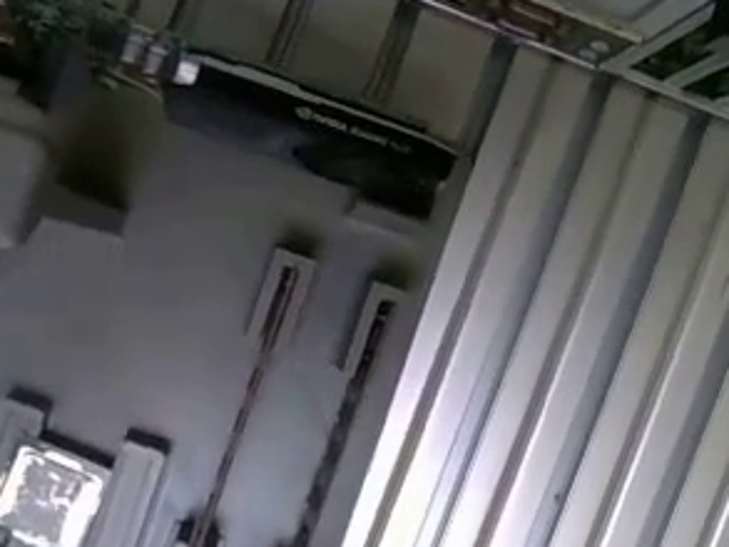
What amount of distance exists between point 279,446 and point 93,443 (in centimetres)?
7.0

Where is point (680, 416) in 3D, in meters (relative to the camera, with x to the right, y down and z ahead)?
(0.120, 0.055, 0.388)

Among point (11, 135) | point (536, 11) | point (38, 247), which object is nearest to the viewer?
point (11, 135)

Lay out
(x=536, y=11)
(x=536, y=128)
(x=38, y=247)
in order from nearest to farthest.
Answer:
(x=536, y=11) < (x=38, y=247) < (x=536, y=128)

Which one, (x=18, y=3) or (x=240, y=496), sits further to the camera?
(x=240, y=496)

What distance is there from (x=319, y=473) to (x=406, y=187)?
11.8cm

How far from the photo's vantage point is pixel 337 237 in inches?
14.47

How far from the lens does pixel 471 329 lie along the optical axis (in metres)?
0.379

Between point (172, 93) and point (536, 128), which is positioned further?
point (536, 128)

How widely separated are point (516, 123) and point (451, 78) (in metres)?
0.030

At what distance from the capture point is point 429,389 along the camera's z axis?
379 millimetres

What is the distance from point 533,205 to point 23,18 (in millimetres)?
196

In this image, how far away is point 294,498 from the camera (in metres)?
0.367

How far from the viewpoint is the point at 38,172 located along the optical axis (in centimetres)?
22.7

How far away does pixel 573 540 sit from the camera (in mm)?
385

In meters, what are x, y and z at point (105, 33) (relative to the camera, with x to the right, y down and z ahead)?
(-0.078, -0.073, 0.293)

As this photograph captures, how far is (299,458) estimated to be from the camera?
367 millimetres

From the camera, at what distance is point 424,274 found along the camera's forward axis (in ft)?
1.225

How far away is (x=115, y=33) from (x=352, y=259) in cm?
12.4

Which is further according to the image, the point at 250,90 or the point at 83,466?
the point at 83,466

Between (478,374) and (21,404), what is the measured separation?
0.565 ft

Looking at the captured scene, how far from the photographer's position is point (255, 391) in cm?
36.4

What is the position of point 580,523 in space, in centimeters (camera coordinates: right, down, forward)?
(8.2, 9.6, 38.5)
